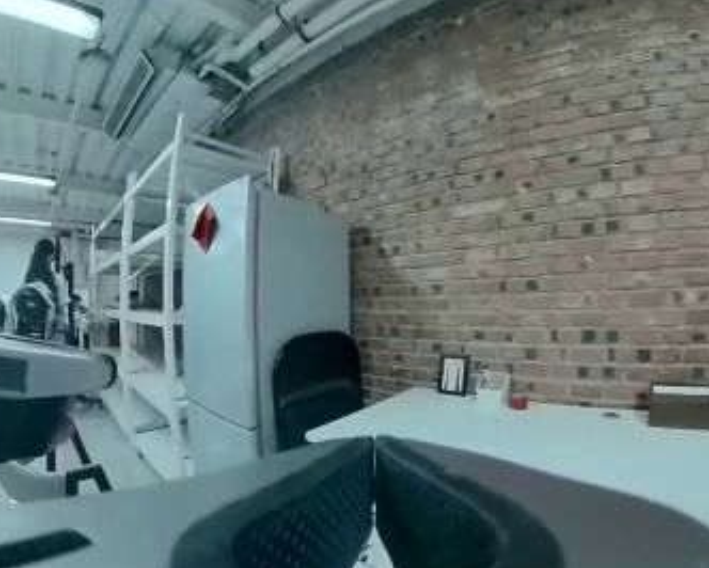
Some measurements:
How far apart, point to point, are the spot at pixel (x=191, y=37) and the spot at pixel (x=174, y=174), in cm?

127.5 cm

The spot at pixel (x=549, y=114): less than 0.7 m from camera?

no

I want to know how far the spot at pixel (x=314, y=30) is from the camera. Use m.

1.376 m

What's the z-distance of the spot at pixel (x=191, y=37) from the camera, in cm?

174.1 cm

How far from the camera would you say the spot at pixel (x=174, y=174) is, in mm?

1317 mm

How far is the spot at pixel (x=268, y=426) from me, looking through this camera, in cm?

102.2 cm

